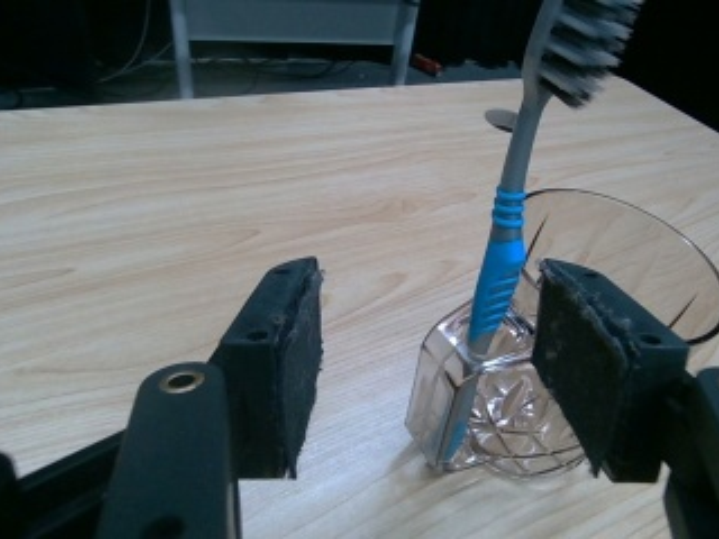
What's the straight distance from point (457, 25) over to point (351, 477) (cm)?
Roughly 240.3 cm.

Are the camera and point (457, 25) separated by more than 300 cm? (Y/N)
N.

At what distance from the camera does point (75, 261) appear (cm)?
Roughly 26.2 cm.

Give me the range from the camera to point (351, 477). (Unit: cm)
Roughly 19.8 cm.

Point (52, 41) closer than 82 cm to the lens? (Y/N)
N.

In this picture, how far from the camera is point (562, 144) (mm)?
Roughly 441 mm.

